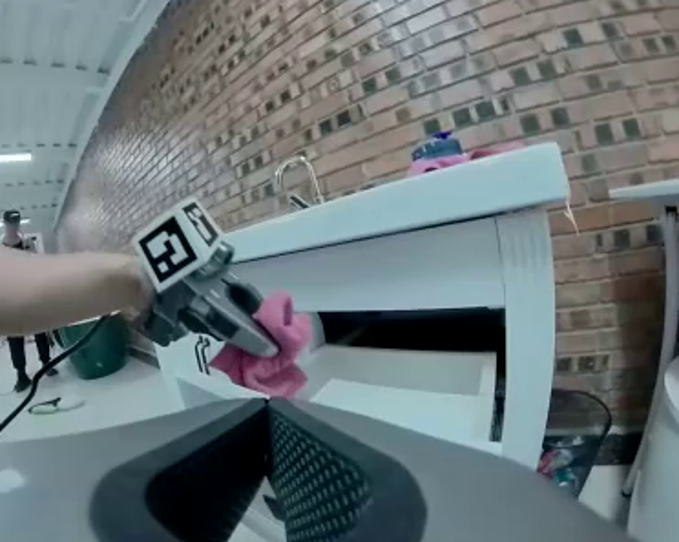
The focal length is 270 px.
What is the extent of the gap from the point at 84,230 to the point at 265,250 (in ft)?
13.233

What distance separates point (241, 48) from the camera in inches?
36.30

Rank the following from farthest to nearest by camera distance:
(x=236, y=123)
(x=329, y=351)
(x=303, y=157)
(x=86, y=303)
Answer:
(x=236, y=123) > (x=303, y=157) > (x=329, y=351) > (x=86, y=303)

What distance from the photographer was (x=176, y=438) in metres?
0.066

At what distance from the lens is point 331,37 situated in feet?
2.471

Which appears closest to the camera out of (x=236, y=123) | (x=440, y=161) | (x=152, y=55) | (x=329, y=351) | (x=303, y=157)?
(x=440, y=161)

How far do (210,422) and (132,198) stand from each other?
7.504 ft

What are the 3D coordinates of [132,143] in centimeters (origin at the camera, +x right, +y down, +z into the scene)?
(-149.6, -98.1, 155.6)

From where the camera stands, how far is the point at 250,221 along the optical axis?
1084mm

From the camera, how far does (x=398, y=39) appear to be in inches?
26.42

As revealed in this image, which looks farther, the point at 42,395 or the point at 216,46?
the point at 42,395

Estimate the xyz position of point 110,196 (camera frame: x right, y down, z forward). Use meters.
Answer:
(-2.093, -0.717, 1.941)

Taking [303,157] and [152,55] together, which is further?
[152,55]

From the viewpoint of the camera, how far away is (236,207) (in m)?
1.115

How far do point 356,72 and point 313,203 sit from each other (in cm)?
44.4

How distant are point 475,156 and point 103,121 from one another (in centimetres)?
317.0

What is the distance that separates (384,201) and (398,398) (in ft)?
0.865

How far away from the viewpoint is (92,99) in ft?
6.332

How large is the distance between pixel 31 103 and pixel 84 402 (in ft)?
10.295

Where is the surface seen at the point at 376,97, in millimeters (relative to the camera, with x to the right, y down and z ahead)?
(129, -501, 746)

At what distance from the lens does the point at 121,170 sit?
5.657 feet

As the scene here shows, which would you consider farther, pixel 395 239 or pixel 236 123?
pixel 236 123

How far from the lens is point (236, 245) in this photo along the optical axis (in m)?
0.408
